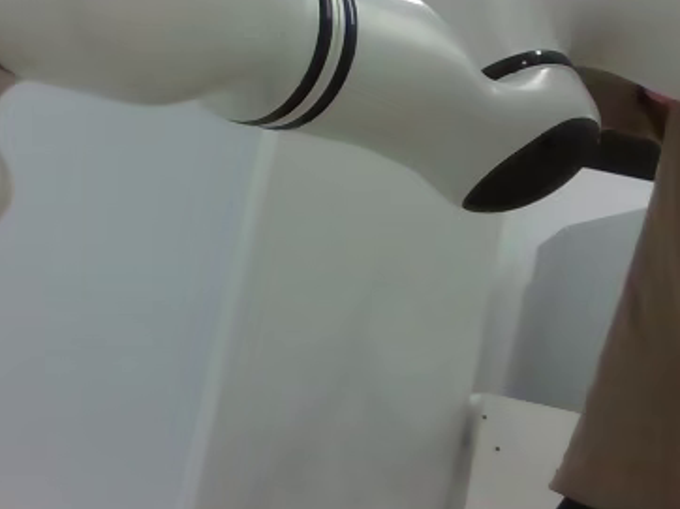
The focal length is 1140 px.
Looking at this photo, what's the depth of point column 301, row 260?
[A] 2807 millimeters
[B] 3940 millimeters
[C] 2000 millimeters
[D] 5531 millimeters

[C]

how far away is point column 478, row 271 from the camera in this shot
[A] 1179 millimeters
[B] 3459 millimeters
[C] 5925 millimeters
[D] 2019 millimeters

[D]

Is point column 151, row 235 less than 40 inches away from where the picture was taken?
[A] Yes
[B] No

[A]

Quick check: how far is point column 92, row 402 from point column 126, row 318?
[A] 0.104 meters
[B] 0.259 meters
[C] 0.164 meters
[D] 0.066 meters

[D]

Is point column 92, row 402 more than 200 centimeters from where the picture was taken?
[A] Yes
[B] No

[B]

